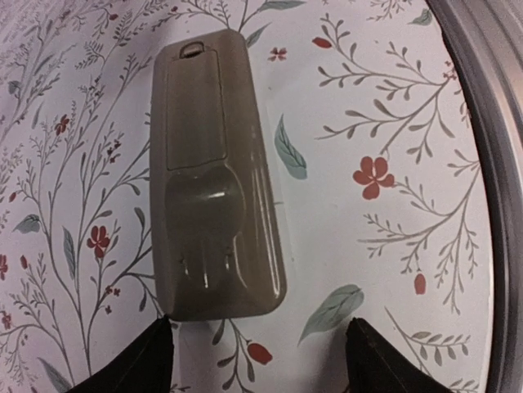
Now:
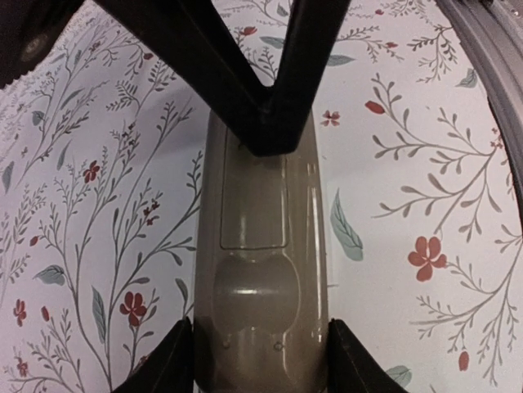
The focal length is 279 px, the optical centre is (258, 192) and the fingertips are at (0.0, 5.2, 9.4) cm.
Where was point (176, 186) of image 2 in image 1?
[136, 125]
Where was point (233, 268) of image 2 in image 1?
[180, 185]
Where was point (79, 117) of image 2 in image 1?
[51, 79]
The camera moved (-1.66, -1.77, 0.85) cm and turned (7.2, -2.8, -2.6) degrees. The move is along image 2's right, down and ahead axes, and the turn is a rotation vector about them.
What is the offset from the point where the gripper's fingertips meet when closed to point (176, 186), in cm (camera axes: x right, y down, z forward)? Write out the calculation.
Same point in image 1: (136, 125)
Lens distortion: too large to triangulate
Depth ≈ 13.4 cm
Right of the camera ≈ -4.1 cm
Down from the camera ≈ -0.3 cm
From the fingertips = (right, down, depth) − fingertips = (-4.1, -0.3, 13.4) − (0.0, 5.2, 9.4) = (-4.1, -5.5, 4.0) cm
If I closed now, would that point be between the fingertips? no
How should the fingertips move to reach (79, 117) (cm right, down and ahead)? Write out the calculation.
Same point in image 1: (51, 79)
Lens distortion: too large to triangulate
Depth ≈ 17.6 cm
Right of the camera ≈ -13.5 cm
Down from the camera ≈ -5.7 cm
From the fingertips = (right, down, depth) − fingertips = (-13.5, -5.7, 17.6) − (0.0, 5.2, 9.4) = (-13.5, -10.9, 8.2) cm
If I closed now, would that point be between the fingertips? no
